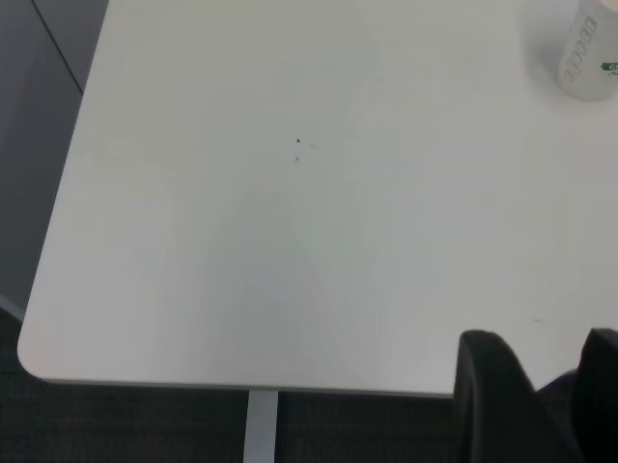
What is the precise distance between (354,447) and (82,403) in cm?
58.8

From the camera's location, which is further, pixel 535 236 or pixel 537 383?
pixel 535 236

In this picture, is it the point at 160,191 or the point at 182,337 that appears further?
the point at 160,191

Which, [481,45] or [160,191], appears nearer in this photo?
[160,191]

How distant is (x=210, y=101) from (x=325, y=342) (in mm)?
273

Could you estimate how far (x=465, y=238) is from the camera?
0.518 meters

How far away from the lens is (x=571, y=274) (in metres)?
0.501

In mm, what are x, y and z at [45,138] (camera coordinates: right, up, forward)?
(-452, 169, 1002)

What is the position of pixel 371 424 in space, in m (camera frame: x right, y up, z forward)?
(0.115, -0.386, 1.228)

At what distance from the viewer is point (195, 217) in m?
0.533

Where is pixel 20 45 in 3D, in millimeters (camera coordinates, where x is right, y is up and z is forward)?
(-442, 290, 895)

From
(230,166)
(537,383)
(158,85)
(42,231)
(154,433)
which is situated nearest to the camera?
(537,383)

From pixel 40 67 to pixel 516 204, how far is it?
2.597 ft

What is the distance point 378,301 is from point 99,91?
353mm

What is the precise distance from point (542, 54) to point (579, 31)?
0.245ft

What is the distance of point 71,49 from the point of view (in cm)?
103.6

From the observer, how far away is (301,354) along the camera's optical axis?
0.475 metres

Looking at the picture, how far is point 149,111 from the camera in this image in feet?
1.928

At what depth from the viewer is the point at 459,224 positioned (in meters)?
0.525

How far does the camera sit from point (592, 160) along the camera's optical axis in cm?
55.3

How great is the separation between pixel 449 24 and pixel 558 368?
1.223ft

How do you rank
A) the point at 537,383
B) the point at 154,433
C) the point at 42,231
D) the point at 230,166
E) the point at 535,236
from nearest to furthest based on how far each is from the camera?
the point at 537,383, the point at 535,236, the point at 230,166, the point at 42,231, the point at 154,433

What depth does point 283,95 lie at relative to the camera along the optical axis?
594mm
